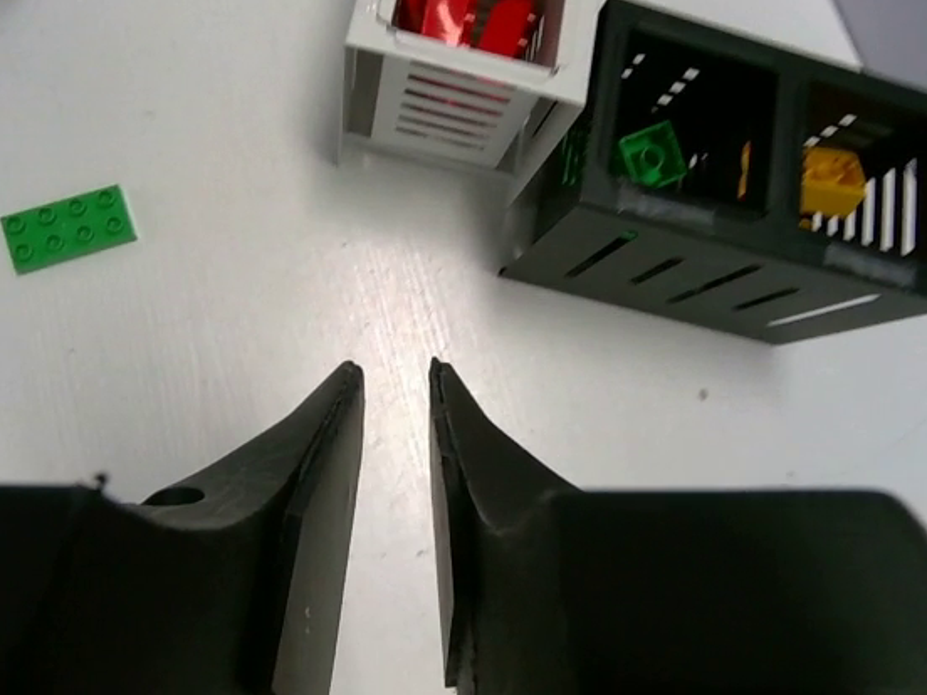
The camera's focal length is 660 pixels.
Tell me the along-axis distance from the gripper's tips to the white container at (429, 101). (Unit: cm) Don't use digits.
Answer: Twenty centimetres.
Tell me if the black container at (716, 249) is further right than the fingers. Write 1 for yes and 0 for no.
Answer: 1
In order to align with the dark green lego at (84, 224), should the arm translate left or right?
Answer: Left.
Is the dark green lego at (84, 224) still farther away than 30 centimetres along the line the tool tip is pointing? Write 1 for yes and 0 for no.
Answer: 0
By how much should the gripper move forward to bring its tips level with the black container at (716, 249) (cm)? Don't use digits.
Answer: Twelve centimetres.
